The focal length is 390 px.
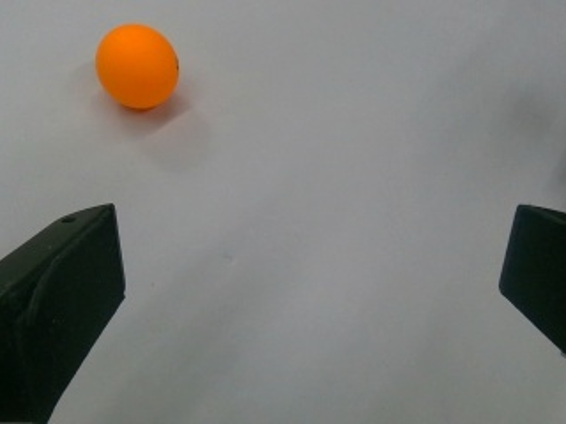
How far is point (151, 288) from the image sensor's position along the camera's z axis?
0.163 m

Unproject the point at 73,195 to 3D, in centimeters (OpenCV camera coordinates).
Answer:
(-9.8, -0.8, 17.5)

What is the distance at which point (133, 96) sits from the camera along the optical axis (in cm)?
18.7

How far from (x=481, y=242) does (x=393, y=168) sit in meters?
0.063

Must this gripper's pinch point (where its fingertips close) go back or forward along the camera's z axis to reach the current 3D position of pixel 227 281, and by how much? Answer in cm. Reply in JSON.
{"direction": "forward", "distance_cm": 6.0}

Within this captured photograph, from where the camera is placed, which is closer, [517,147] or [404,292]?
[404,292]

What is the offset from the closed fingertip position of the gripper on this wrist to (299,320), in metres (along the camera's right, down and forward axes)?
(0.001, 0.046, 0.058)

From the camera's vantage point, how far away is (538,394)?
0.177m

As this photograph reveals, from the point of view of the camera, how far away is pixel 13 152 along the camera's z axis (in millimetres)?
179

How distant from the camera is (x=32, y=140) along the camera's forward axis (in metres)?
0.184

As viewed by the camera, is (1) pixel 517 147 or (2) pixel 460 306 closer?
(2) pixel 460 306

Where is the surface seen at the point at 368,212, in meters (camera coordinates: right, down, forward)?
(0.045, 0.001, 0.205)

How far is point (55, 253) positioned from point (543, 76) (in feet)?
1.141

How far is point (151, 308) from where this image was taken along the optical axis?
15.9 cm

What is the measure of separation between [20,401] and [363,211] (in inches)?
6.74

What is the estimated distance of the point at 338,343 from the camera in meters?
0.169

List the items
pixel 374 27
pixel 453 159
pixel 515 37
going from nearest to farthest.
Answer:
pixel 453 159, pixel 374 27, pixel 515 37

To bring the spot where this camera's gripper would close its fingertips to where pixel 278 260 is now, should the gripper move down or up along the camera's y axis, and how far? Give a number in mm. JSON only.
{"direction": "down", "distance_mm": 21}

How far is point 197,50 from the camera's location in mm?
235

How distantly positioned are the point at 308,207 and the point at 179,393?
10.4 centimetres

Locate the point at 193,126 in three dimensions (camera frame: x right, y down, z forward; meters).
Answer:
(-0.049, -0.047, 0.208)

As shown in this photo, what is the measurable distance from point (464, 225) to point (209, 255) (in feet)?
0.462

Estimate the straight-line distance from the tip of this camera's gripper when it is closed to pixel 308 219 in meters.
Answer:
0.084

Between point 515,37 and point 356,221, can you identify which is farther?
point 515,37

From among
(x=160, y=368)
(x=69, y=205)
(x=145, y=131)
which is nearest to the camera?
(x=160, y=368)

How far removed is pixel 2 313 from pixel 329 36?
264 millimetres

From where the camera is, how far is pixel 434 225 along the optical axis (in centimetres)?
21.1
